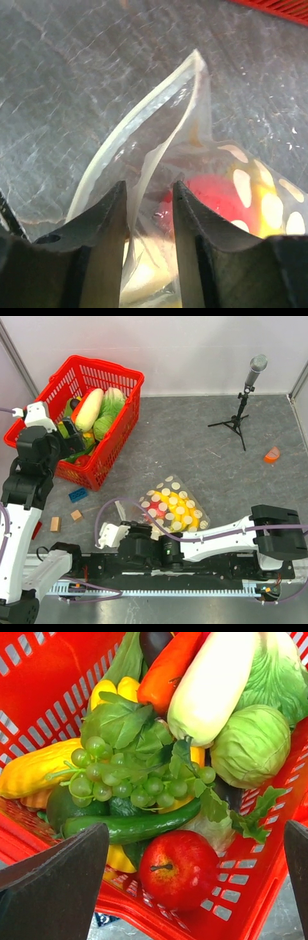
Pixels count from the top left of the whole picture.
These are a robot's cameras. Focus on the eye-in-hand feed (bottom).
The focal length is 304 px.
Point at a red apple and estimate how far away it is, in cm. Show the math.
Location: (177, 867)
Opposite edges: (152, 841), (207, 896)
Span in the image = sqrt((207 - 152)^2 + (896 - 841)^2) = 78 px
Actual span ≈ 7.2 cm
Distance from the camera = focal length * actual span / span in the image = 304 * 7.2 / 78 = 28.1 cm
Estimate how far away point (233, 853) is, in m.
0.312
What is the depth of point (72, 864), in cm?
10.6
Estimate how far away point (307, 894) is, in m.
0.117
